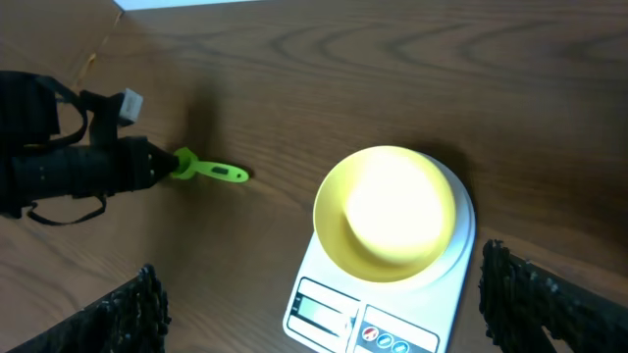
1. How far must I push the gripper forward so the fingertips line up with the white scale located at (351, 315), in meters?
0.150
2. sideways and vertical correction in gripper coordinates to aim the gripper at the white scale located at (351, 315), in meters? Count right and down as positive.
0.038, 0.178
